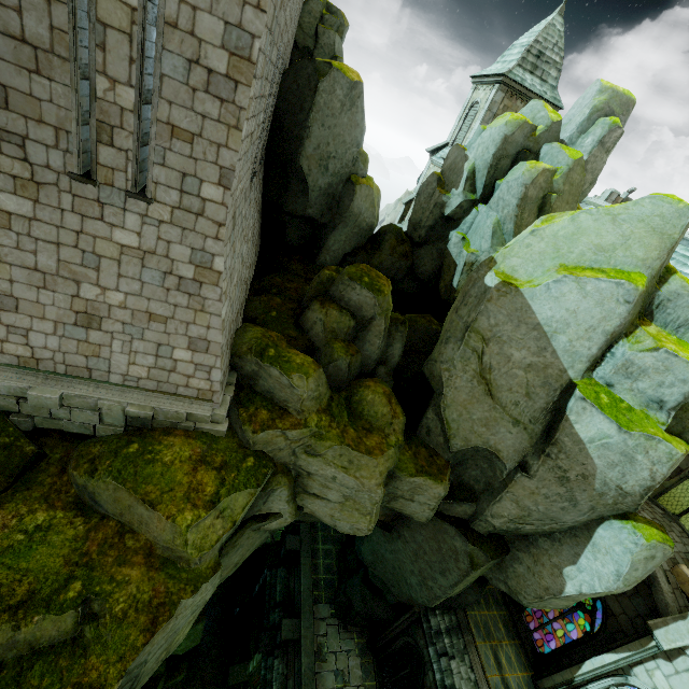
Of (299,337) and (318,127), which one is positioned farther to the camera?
(318,127)

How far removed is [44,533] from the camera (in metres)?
6.91

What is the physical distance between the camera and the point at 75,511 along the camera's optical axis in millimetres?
7477

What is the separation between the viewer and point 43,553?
664cm

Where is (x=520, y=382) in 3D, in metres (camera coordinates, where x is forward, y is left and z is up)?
(10.41, -5.32, -1.16)

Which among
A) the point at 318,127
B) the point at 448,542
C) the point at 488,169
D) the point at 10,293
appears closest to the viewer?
the point at 10,293

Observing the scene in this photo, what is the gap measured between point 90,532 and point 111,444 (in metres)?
1.91

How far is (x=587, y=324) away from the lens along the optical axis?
31.0 ft

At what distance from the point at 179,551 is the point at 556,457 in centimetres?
998

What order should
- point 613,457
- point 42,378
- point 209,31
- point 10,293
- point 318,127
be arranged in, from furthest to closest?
point 318,127 > point 613,457 > point 42,378 > point 10,293 > point 209,31

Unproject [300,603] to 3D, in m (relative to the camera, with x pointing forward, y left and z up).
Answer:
(19.53, 2.47, -14.68)

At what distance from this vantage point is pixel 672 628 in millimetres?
10938

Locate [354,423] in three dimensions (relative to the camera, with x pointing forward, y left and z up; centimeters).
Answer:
(1132, -34, -260)

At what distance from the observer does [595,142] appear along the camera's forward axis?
1653 cm

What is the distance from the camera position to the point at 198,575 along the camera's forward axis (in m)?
7.48

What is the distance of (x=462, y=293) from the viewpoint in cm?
1188

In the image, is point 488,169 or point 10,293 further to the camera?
point 488,169

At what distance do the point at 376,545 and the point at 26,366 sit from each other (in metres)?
14.3

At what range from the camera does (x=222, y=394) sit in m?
9.51

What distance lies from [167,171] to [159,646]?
9.30 metres

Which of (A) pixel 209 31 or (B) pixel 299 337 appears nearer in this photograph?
(A) pixel 209 31

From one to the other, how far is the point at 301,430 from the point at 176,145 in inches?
292

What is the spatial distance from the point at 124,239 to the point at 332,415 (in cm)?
708
